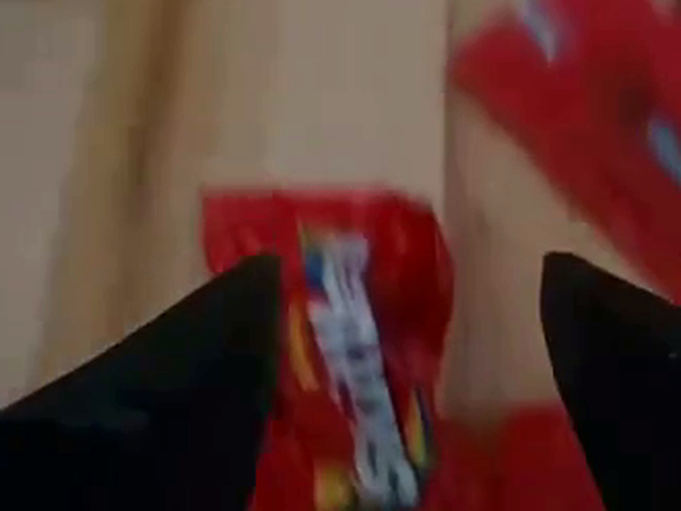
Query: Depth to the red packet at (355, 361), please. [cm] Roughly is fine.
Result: 14 cm.
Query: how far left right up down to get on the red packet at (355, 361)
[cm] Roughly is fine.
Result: Just 1 cm to the left and 3 cm down.
